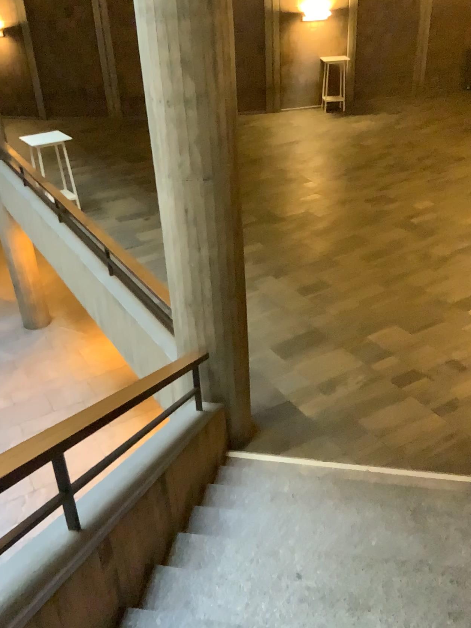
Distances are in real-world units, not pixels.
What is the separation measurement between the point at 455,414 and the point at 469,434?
0.28 m

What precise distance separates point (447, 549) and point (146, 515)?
1532 mm

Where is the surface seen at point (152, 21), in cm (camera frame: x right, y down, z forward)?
(-44, -154, 315)

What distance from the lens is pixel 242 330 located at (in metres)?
4.28

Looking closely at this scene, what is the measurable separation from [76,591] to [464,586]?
5.83 feet

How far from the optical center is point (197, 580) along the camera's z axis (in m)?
2.71

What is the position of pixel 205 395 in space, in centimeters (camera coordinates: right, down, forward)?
(-21, 58, 429)

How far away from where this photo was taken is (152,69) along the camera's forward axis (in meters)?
3.29

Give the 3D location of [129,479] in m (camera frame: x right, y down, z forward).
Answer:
(-0.48, 0.74, 2.71)

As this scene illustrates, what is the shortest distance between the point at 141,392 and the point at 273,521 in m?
1.17

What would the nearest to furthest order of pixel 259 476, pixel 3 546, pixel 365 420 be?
pixel 3 546, pixel 259 476, pixel 365 420

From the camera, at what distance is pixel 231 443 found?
179 inches

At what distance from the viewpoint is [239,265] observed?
4.08 meters

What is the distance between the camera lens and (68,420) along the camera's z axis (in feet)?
6.94

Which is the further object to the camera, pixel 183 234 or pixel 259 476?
pixel 259 476

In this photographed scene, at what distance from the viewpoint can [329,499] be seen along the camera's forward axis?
366 centimetres

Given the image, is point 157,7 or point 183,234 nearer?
point 157,7

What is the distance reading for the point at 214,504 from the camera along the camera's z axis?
3.55 metres

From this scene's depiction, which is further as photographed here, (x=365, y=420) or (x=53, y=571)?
(x=365, y=420)

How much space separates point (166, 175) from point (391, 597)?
2.55 metres

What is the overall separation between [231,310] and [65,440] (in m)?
2.21

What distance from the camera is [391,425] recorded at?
16.0 feet

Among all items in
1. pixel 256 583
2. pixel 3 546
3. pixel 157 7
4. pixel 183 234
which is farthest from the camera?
pixel 183 234
